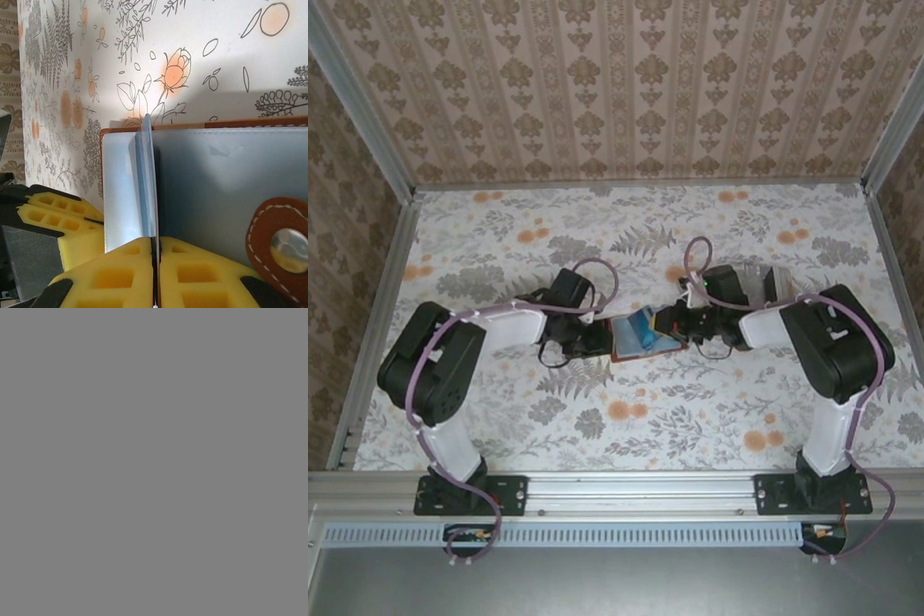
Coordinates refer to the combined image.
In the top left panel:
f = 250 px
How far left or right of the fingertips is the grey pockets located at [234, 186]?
Relative to the jaws, the side-to-side position of the grey pockets located at [234, 186] is 2.5 centimetres right.
